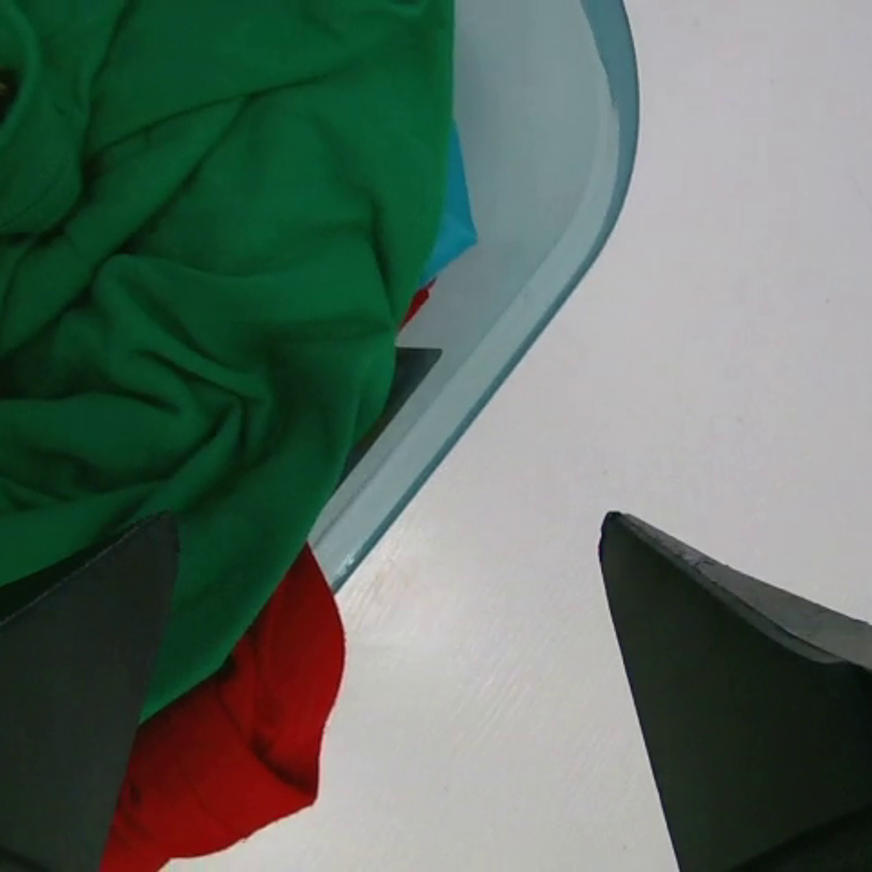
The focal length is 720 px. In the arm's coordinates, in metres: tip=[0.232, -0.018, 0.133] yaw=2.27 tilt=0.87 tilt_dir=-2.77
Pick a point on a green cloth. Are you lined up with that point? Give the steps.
Green cloth: pixel (113, 304)
Spot straight below the gripper: (327, 504)
Offset right in the image ≈ -0.049 m
Offset up in the image ≈ 0.050 m
Image right, in the arm's axes = (cos(yaw), sin(yaw)) = (cos(2.27), sin(2.27)) = (-0.644, 0.765)
Image up, in the arm's axes = (-sin(yaw), cos(yaw)) = (-0.765, -0.644)
Move = offset right × image right + offset up × image up = -0.049 × (-0.644, 0.765) + 0.050 × (-0.765, -0.644) = (-0.007, -0.070) m
Goal = tip + move = (0.232, -0.018) + (-0.007, -0.070) = (0.225, -0.088) m
Distance to move = √((-0.007)² + (-0.070)²) = 0.070 m
Lined up (within 0.02 m)? 0.070 ≥ 0.02, so no
